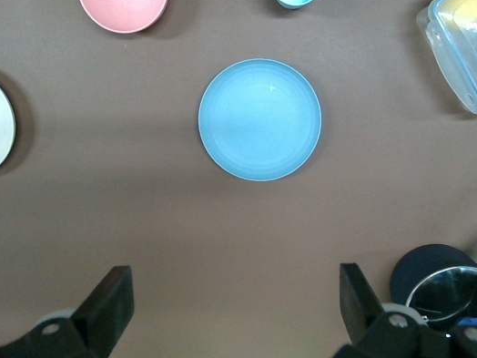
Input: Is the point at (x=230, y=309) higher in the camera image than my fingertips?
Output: No.
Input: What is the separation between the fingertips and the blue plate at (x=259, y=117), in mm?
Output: Around 438 mm, I'd say.
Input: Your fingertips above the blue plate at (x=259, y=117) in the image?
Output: No.
